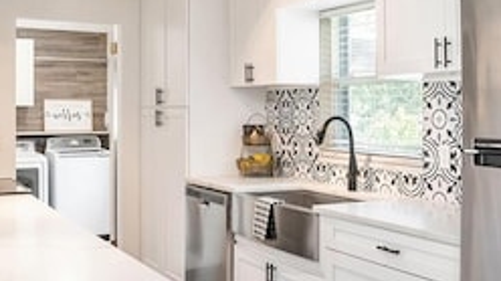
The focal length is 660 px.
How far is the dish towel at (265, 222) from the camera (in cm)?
344.4
